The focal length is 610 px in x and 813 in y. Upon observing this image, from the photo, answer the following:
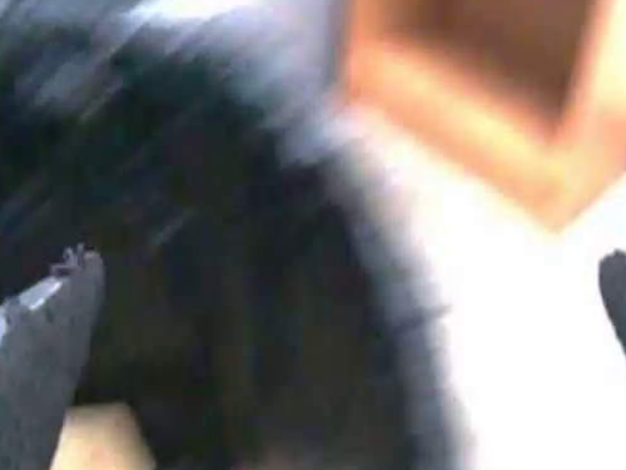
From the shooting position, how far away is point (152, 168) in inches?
10.90

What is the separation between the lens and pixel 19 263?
0.917 feet

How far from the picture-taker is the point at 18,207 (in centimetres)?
27.7

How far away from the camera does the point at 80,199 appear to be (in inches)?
11.12

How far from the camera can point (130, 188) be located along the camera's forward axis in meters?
0.282

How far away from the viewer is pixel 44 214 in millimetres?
280
